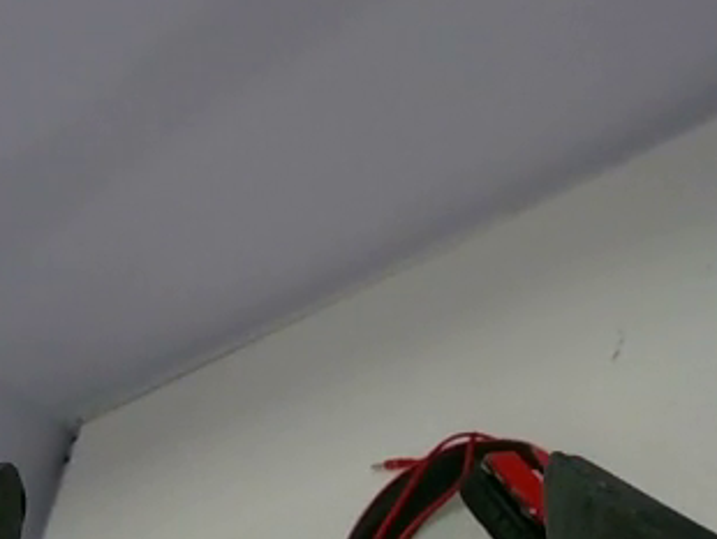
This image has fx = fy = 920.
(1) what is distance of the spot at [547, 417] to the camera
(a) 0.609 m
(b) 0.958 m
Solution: a
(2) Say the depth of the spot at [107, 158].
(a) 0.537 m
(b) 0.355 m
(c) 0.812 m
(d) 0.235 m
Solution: c
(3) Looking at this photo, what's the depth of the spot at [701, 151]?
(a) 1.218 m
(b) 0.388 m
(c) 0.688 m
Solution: c
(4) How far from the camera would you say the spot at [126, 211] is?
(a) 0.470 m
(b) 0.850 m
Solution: b
